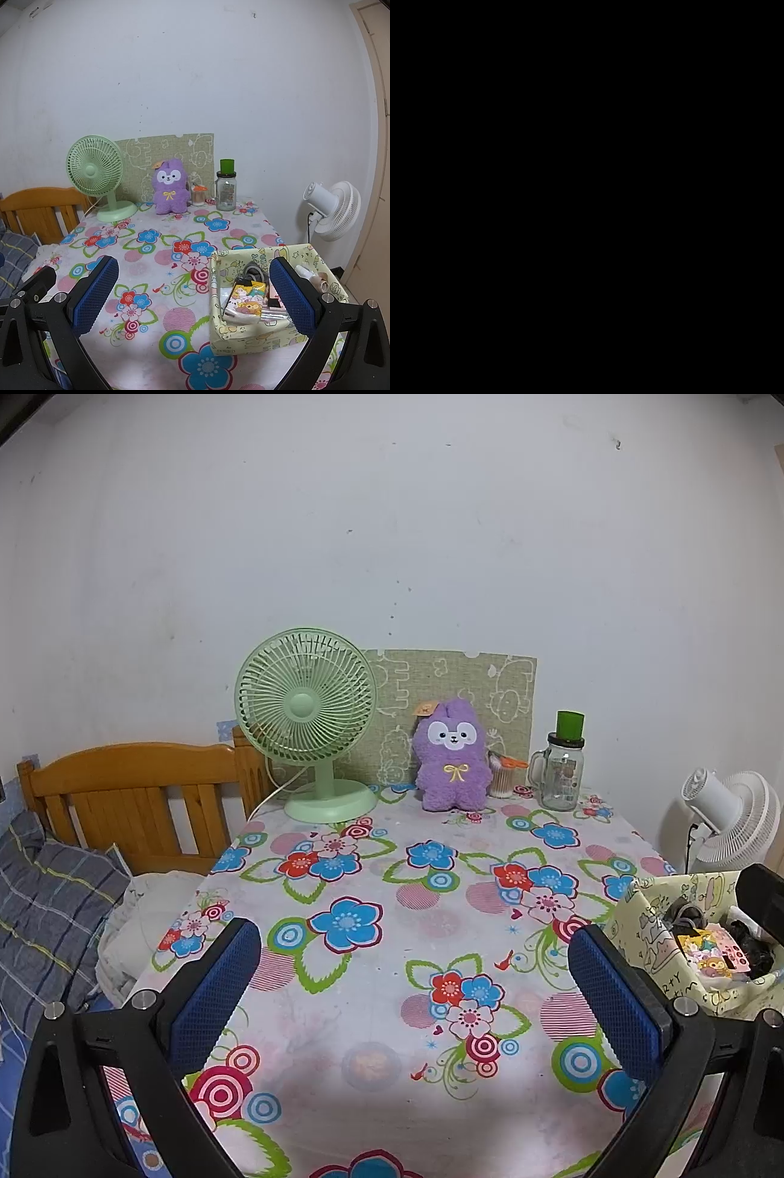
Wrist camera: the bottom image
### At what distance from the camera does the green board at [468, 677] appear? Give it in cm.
72.3 cm.

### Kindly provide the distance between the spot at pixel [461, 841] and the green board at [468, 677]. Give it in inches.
13.9 in.

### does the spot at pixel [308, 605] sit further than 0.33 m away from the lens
Yes.

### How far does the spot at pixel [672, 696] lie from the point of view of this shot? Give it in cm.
70.4 cm.

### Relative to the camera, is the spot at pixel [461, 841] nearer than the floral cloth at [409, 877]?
No.

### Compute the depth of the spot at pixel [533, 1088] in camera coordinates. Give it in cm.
19.3 cm.

